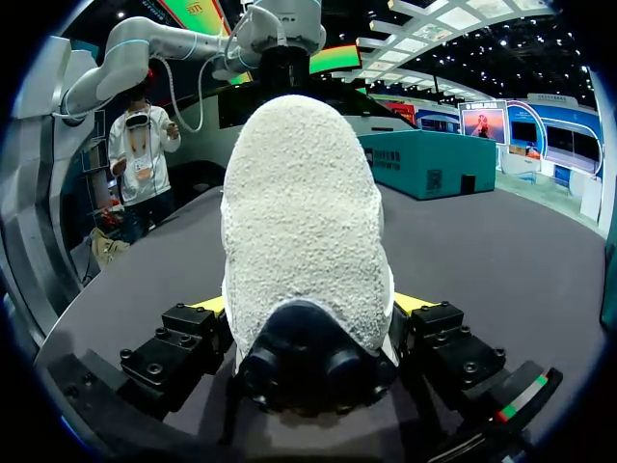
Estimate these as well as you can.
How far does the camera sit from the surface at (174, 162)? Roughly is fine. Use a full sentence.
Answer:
The distance between the lens and the surface at (174, 162) is 2.2 m.
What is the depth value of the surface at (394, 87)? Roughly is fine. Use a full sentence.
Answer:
The z-distance from the camera to the surface at (394, 87) is 5.2 m.
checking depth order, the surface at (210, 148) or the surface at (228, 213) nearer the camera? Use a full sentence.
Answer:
Out of the surface at (210, 148) and the surface at (228, 213), closest to the camera is the surface at (228, 213).
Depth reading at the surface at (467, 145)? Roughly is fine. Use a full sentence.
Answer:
Along the camera's viewing axis, the surface at (467, 145) is 0.3 m out.
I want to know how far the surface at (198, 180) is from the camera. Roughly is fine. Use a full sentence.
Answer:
From where the picture was taken, the surface at (198, 180) is about 2.4 m away.
